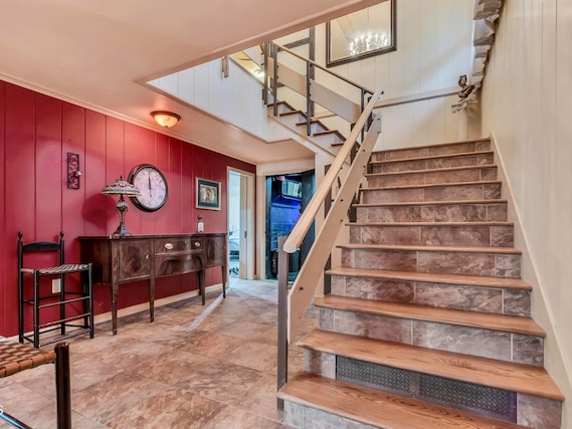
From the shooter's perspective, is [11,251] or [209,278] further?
[209,278]

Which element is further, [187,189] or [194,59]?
[187,189]

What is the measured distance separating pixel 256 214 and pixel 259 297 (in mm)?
1795

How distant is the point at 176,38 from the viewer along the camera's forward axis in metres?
2.01

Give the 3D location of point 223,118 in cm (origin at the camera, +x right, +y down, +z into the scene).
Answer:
(-71, -108, 351)

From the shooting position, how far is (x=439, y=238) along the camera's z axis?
2313mm

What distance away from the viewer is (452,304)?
1834 millimetres

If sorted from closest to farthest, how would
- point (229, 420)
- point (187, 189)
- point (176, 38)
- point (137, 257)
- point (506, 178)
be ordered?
point (229, 420) < point (176, 38) < point (506, 178) < point (137, 257) < point (187, 189)

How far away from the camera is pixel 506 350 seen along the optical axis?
1.54 meters

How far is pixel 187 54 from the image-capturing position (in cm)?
220

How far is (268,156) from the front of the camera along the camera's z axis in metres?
5.18

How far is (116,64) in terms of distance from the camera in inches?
90.6

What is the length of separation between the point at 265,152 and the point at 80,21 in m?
3.22

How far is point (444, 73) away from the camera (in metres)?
4.39

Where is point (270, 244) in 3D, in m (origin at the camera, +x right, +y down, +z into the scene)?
(-0.29, 0.55, 5.77)

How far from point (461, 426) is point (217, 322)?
7.74 feet

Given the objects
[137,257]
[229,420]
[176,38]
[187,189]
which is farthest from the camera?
[187,189]

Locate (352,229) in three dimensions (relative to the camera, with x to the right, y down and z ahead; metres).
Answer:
(0.53, 0.12, 2.58)

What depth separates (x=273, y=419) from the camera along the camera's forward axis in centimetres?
158

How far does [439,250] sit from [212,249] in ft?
9.08

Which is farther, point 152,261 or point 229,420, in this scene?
point 152,261

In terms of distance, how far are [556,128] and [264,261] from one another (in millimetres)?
4776

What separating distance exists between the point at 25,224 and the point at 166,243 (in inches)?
47.7
